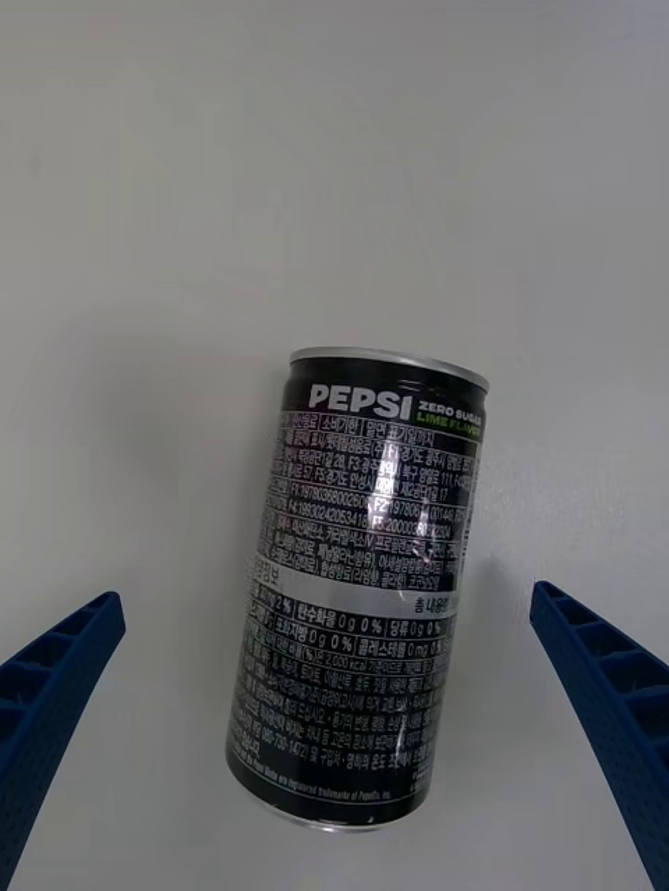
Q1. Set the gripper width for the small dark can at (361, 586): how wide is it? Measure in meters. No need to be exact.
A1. around 0.05 meters

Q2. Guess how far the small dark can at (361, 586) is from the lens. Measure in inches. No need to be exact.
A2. around 5 inches

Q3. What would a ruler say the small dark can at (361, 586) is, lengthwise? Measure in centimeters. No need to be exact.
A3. around 10 centimeters

